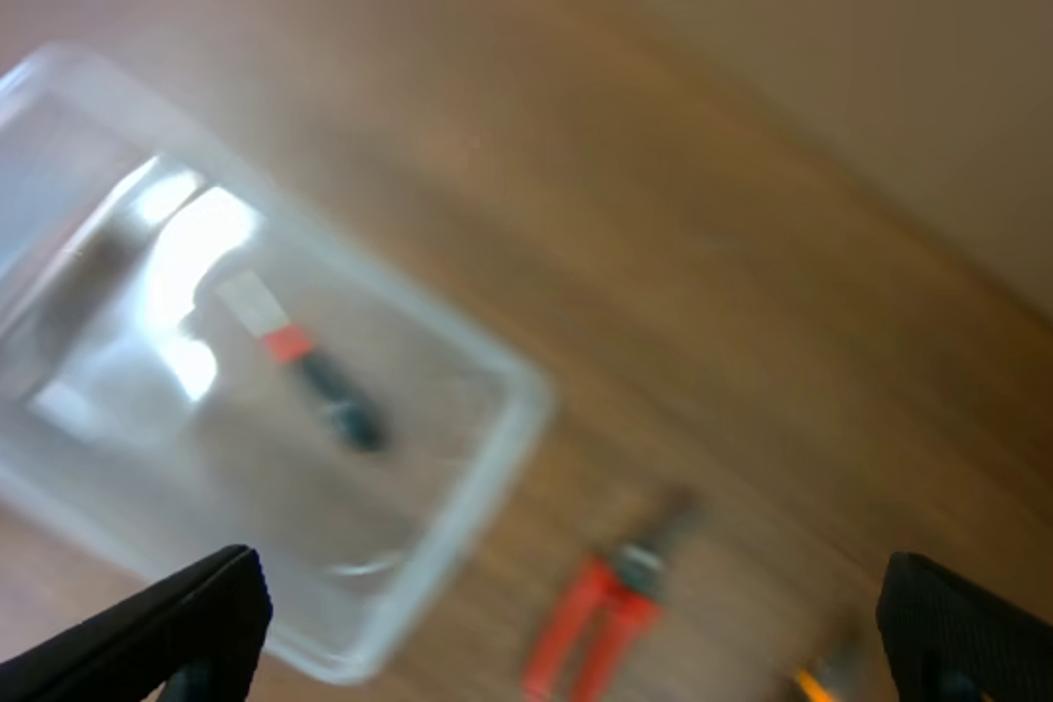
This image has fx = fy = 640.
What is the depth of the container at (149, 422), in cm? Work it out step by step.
Physical span ≈ 24.4 cm
Edge pixels: (68, 536), (300, 211)
Apparent span = √((300 − 68)² + (536 − 211)²) = 399 px
Distance = focal length × physical span ÷ apparent span = 640 × 24.4 ÷ 399 = 39.1 cm
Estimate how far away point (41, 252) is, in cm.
39.6
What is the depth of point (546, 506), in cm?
42.8
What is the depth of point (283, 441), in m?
0.405
